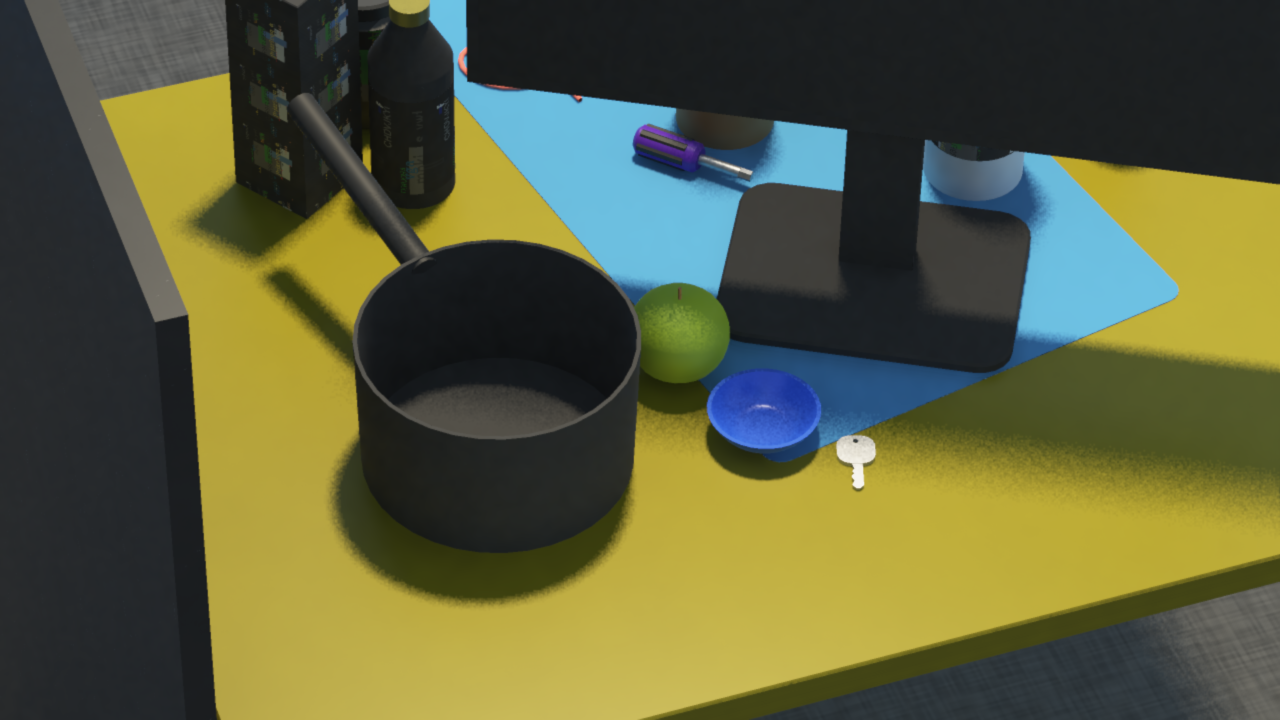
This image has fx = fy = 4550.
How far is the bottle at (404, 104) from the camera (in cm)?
335.8
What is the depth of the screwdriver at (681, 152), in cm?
349.4
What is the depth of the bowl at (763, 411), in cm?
326.2
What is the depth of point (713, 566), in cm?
315.2
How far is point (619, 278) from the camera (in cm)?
335.9
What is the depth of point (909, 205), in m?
3.312
